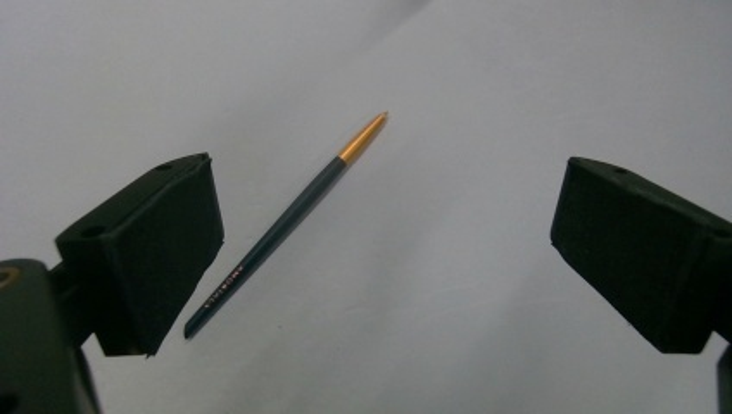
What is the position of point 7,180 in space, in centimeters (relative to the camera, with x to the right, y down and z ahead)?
(-18.3, -1.4, 19.0)

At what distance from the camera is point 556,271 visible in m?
0.182

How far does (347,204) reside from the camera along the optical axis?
191 mm

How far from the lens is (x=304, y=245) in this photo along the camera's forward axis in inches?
7.19

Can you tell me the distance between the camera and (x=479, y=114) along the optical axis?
21.4 centimetres

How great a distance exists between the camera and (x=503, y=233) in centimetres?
18.8

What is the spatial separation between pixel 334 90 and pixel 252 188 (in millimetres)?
74

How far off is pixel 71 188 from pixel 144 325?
0.167 meters

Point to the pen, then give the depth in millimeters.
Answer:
[285, 226], 183 millimeters

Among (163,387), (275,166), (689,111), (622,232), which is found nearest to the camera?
(622,232)

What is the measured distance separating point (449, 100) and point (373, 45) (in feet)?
0.194

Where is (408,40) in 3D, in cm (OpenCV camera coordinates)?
(2.6, -10.4, 23.2)

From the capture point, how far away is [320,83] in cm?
21.8

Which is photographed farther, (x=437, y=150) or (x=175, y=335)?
(x=437, y=150)

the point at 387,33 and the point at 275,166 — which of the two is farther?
the point at 387,33

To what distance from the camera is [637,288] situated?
0.073m

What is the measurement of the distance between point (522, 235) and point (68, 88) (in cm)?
26.2

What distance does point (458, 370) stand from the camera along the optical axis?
0.540 feet
